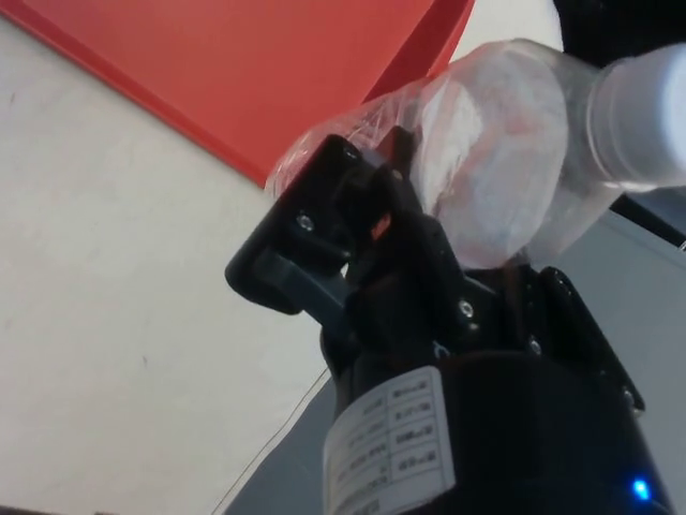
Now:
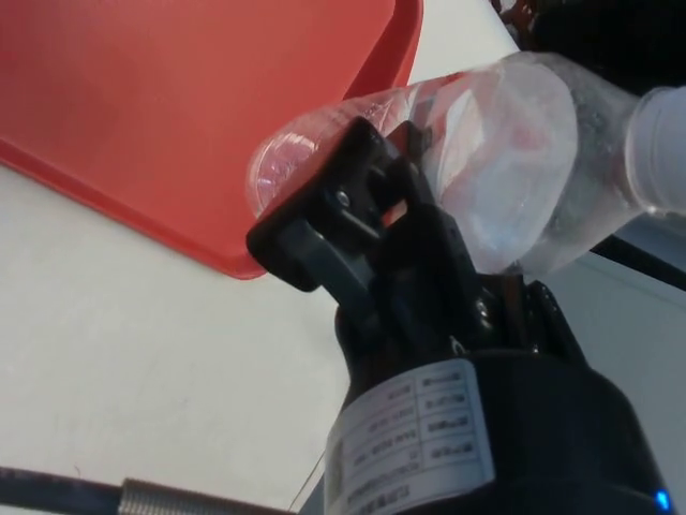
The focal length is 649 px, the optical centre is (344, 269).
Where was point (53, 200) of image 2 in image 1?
[159, 128]
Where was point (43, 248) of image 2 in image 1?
[146, 170]
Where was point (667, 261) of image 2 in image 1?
[645, 203]
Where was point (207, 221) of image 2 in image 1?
[276, 152]
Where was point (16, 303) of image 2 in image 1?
[119, 216]
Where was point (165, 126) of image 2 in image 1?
[255, 65]
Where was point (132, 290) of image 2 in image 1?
[209, 209]
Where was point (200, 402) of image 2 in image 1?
[248, 308]
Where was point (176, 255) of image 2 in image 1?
[247, 181]
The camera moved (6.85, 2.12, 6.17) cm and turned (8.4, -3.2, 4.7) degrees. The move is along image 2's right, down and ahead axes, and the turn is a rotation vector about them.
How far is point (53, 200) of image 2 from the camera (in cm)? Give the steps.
Match in image 1: (159, 128)
Lens distortion: small
Without the rotation = (159, 128) rotated by (-8.4, 3.2, -4.7) degrees = (194, 240)
Parallax in x = 194 - 53 = 141 px
Pixels from centre = 194 - 344 = -150 px
Depth = (focal length × move right - pixels from centre × move ahead) / parallax = (649 × 6.85 - (-150) × 6.17) / 141 = (4445.65 - (-925.5)) / 141 = 5371.15 / 141 = 38.1 cm
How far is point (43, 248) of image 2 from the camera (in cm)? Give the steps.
Match in image 1: (146, 170)
Lens distortion: small
Without the rotation = (146, 170) rotated by (-8.4, 3.2, -4.7) degrees = (183, 281)
Parallax in x = 183 - 43 = 140 px
Pixels from centre = 183 - 344 = -161 px
Depth = (focal length × move right - pixels from centre × move ahead) / parallax = (649 × 6.85 - (-161) × 6.17) / 140 = (4445.65 - (-993.37)) / 140 = 5439.02 / 140 = 38.9 cm
